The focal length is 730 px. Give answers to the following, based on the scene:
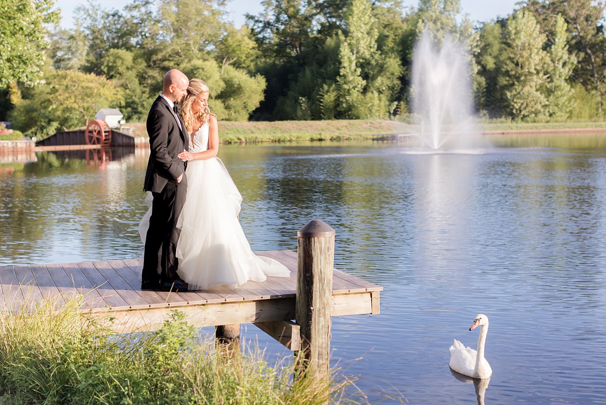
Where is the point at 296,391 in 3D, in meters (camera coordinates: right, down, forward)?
(-0.04, 1.21, 4.68)

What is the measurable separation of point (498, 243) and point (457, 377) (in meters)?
6.62

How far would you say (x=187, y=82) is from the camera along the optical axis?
6271mm

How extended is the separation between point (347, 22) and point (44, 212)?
52.0m

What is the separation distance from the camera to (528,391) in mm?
6487

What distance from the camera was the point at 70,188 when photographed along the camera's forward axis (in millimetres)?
22458

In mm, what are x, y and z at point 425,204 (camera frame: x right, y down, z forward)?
(3023, 61, 18111)

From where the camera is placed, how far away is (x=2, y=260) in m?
11.8

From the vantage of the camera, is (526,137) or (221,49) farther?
(221,49)

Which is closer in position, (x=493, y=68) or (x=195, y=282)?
(x=195, y=282)

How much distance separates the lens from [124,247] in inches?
509

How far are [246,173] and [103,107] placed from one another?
2932cm

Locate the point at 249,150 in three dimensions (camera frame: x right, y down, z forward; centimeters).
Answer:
(-313, -300, 4247)

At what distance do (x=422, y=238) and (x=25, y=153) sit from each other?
107 feet

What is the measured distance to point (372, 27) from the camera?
6863cm

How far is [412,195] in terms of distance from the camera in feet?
65.2

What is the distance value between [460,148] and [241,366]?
3633 centimetres

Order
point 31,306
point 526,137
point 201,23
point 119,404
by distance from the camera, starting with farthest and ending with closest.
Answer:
point 201,23 → point 526,137 → point 31,306 → point 119,404

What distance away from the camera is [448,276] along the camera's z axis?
1051 cm

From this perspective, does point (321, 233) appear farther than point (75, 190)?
No

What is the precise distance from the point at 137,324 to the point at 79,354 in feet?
2.14

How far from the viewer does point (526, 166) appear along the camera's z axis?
27.6 meters

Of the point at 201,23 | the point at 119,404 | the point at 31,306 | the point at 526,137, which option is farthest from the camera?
the point at 201,23
